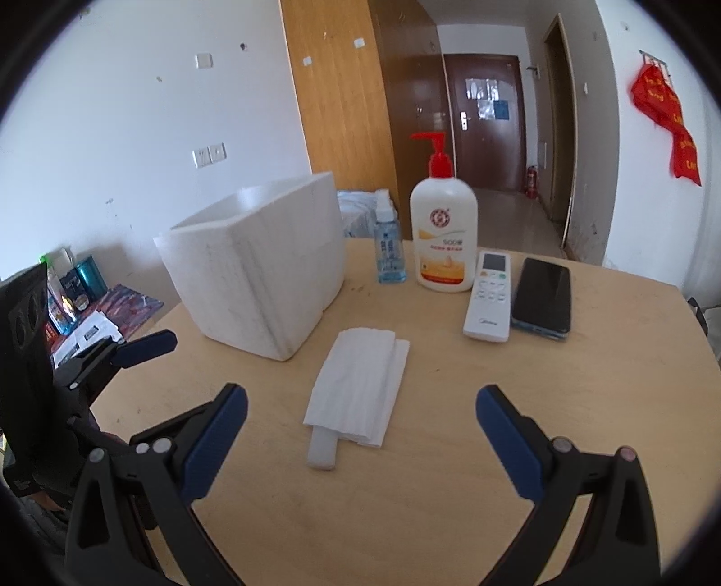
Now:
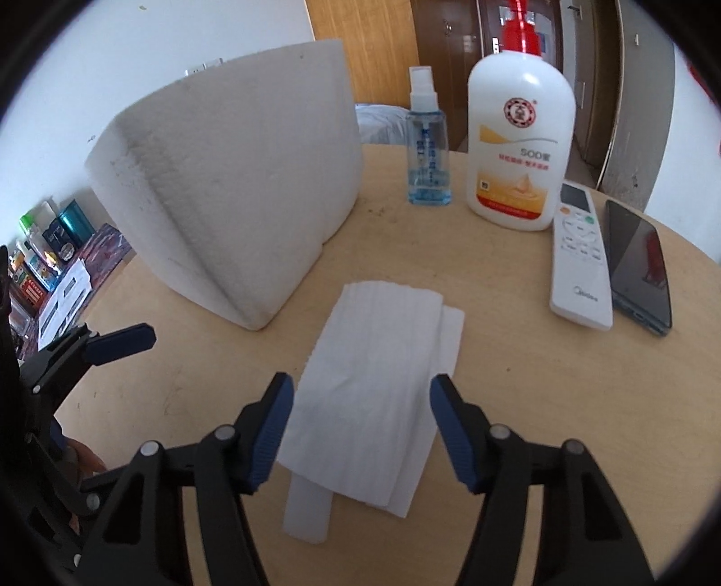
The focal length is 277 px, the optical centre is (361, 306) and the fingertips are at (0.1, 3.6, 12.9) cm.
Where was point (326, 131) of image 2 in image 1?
[325, 238]
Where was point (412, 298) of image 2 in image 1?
[377, 334]
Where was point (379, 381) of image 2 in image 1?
[361, 377]
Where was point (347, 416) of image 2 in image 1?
[343, 394]
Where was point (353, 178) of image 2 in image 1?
[341, 267]
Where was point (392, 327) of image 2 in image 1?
[367, 350]
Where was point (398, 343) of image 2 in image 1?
[370, 358]
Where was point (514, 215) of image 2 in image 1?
[445, 283]
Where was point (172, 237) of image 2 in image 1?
[244, 296]
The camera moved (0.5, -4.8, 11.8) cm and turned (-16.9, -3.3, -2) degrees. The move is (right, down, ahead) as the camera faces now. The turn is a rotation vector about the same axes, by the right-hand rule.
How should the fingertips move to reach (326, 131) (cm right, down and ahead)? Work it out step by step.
In image 1: (325, 238)
Lens distortion: too large to triangulate
Estimated depth ≈ 17.1 cm
Right of the camera ≈ -2.5 cm
Down from the camera ≈ -12.8 cm
From the fingertips = (right, down, depth) - fingertips = (-2.5, -12.8, 17.1) - (0.1, 3.6, 12.9) = (-2.6, -16.4, 4.2) cm
Between the fingers? no
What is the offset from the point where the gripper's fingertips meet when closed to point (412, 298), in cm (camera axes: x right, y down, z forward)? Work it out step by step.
In image 1: (377, 334)
Lens distortion: small
With the camera's turn undone = (377, 334) rotated by (16.9, 3.3, 2) degrees = (394, 252)
Disparity in y = 252 - 298 = -46 px
Pixels from centre = 252 - 306 = -54 px
Depth = (focal length · move down - pixels from centre · move ahead) / disparity = (277 · (-4.8) - (-54) · 11.8) / (-46) = (-1329.6 - (-637.2)) / (-46) = -692.4 / (-46) = 15.1 cm
Right of the camera = (x - centre x) · depth / focal length = (412 - 361) · 15.1 / 277 = 2.8 cm
Down from the camera = (y - centre y) · depth / focal length = (298 - 306) · 15.1 / 277 = -0.4 cm
From the fingertips = (right, down, depth) - fingertips = (2.8, -0.4, 15.1) - (0.1, 3.6, 12.9) = (2.7, -4.0, 2.2) cm
Between the fingers? no
